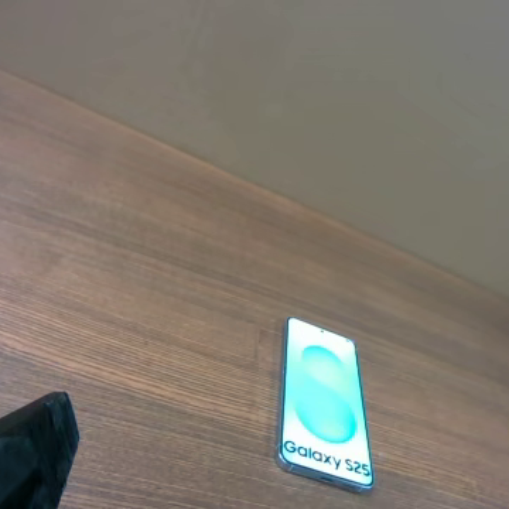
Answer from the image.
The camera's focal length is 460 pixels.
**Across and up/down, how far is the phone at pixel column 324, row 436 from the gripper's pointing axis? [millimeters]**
Right: 14 mm, down: 177 mm.

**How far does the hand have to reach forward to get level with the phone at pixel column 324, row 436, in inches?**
About 6 in.

